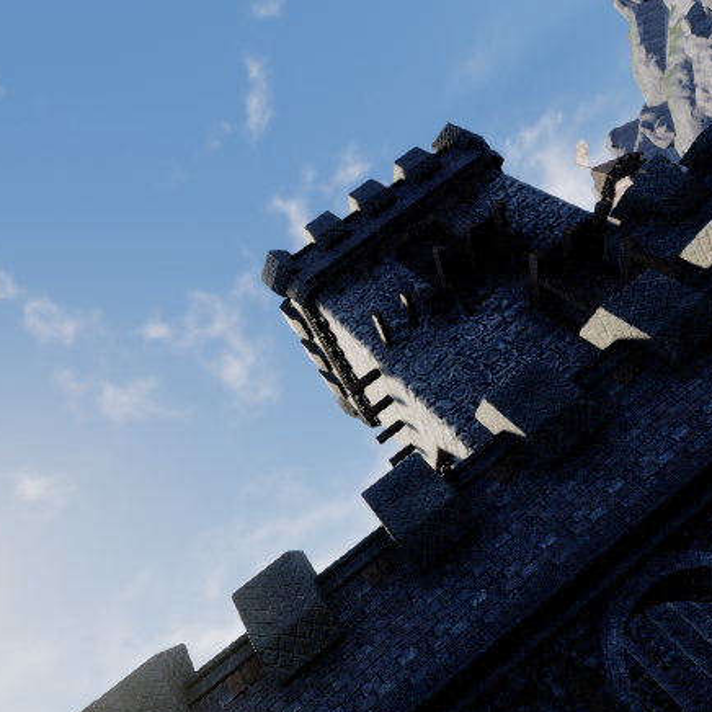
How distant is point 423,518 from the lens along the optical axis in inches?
349

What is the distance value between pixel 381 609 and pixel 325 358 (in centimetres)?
1855

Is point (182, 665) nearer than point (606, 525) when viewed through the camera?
No

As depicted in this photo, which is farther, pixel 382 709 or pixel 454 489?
pixel 454 489

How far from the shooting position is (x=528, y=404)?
9.64 m

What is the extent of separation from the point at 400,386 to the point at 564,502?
987 centimetres

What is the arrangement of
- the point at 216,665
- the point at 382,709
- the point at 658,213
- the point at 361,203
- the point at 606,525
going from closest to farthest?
1. the point at 382,709
2. the point at 606,525
3. the point at 216,665
4. the point at 658,213
5. the point at 361,203

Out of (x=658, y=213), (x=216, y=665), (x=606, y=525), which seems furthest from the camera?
(x=658, y=213)

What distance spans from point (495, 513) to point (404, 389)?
30.7ft

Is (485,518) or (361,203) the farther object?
(361,203)

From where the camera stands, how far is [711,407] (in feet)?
29.7

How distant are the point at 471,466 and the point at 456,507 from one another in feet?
3.92

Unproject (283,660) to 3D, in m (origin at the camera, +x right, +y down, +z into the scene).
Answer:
(-1.20, 5.09, 8.18)

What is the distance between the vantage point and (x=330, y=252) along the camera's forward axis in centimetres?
2314

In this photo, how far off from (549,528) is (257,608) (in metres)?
5.26

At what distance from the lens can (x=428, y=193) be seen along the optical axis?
23400mm

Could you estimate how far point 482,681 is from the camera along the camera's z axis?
24.6ft

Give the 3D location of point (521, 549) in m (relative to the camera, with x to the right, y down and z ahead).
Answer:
(2.82, 3.28, 8.50)

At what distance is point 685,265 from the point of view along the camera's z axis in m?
14.3

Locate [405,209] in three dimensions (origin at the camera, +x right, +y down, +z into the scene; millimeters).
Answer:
(2159, -6101, 23199)

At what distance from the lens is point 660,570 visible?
26.3 ft

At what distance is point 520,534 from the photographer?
8.67 metres

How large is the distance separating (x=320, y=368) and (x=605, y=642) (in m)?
21.0
